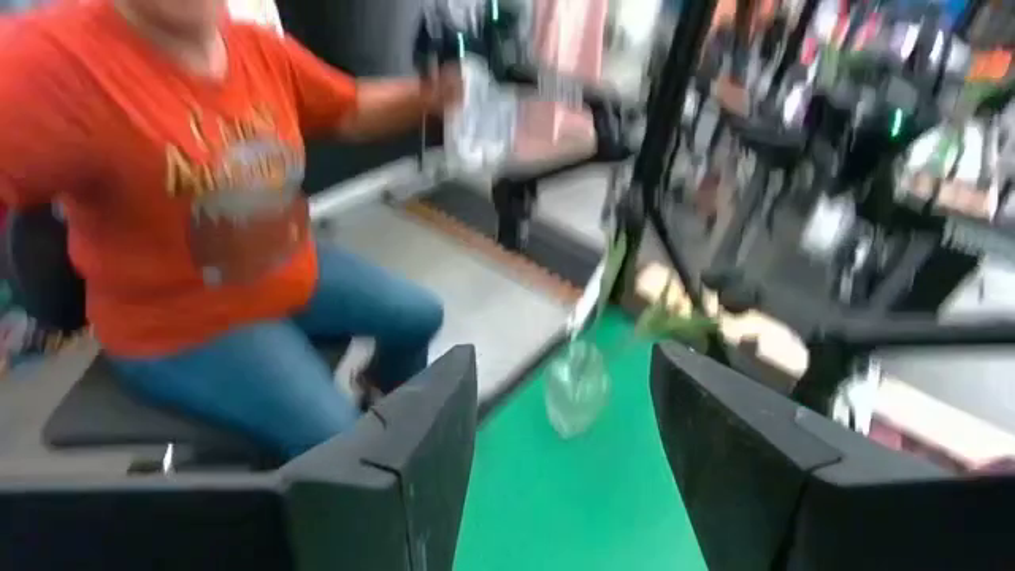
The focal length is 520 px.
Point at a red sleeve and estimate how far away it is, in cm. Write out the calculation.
Location: (48, 164)
Edge pixels: (48, 42), (48, 200)
Apparent size = 200 - 42 = 158 px
Real size ≈ 19.3 cm
Distance from the camera = focal length · real size / apparent size = 520 · 19.3 / 158 = 63.5 cm
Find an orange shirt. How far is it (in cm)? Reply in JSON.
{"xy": [160, 148], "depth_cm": 68.5}
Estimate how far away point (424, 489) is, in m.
0.067
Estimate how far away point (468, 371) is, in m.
0.094
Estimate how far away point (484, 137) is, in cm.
325.8
